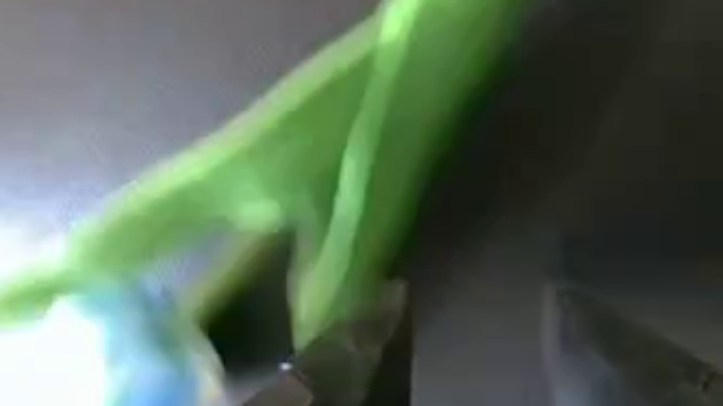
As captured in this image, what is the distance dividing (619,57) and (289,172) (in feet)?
0.169

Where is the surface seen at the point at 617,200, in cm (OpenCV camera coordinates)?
(3.9, 0.0, 10.4)

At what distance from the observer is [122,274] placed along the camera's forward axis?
0.122m

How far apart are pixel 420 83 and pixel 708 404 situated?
55 mm

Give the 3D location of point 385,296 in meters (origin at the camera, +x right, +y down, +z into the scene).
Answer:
(0.003, 0.013, 0.097)

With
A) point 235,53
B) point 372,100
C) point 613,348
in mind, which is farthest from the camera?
point 235,53

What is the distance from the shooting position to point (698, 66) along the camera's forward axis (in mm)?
94

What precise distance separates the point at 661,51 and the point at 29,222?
0.416 ft

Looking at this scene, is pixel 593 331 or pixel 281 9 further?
pixel 281 9

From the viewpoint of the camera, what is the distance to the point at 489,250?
11.1 centimetres

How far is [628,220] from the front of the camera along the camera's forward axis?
104 millimetres

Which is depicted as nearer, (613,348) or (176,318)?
(613,348)

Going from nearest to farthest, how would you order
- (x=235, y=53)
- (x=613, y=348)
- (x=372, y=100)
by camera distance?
(x=613, y=348)
(x=372, y=100)
(x=235, y=53)

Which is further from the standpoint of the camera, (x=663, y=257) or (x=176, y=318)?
(x=176, y=318)

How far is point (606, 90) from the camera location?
99mm

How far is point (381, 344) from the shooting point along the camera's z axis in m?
0.081

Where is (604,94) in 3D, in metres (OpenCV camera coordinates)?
(0.036, -0.016, 0.100)

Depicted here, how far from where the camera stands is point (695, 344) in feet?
0.350

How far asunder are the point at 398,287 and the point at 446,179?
19 mm

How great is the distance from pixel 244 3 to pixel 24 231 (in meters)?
0.073

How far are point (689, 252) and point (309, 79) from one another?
6.2 cm

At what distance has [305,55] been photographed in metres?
0.116

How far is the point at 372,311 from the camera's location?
91 mm
